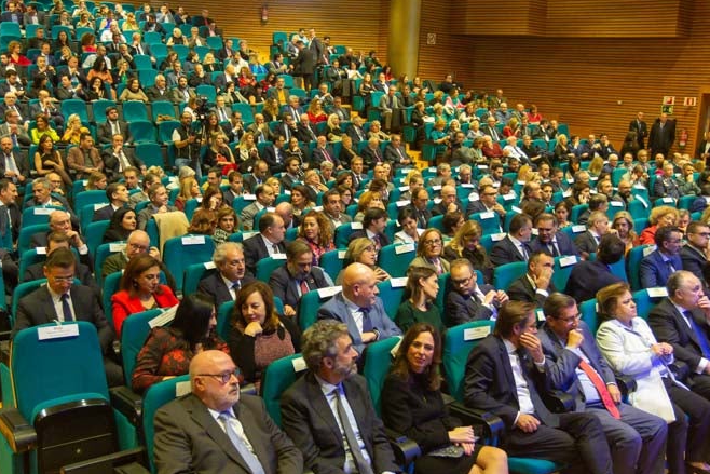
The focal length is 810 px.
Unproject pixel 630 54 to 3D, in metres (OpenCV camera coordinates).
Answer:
(5.67, -3.73, 16.56)

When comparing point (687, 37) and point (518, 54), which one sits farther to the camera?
point (518, 54)

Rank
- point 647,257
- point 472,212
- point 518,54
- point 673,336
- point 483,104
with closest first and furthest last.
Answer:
point 673,336 → point 647,257 → point 472,212 → point 483,104 → point 518,54

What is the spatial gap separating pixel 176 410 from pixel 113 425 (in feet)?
2.09

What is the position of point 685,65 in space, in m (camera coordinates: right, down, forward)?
(6.42, -3.32, 15.55)

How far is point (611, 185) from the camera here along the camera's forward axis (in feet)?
29.0

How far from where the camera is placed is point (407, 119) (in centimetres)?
1341

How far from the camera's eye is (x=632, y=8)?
15.9m

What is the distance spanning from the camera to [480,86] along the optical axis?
65.5 ft

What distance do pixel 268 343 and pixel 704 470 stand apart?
226 centimetres

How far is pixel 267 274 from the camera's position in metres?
4.87

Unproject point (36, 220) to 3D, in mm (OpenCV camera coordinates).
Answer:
(-2273, -104, 5963)

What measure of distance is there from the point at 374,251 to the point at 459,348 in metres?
1.21

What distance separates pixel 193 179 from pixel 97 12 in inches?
330

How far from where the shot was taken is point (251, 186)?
8.14 metres

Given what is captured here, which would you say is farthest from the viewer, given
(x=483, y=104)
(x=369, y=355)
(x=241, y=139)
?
(x=483, y=104)

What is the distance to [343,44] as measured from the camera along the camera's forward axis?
64.5ft

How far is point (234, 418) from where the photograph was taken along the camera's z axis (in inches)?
107

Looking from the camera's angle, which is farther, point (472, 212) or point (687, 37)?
point (687, 37)

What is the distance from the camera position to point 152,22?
49.5ft

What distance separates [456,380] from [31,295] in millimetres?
1979

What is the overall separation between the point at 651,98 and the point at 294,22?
881cm

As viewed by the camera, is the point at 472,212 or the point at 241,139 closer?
the point at 472,212
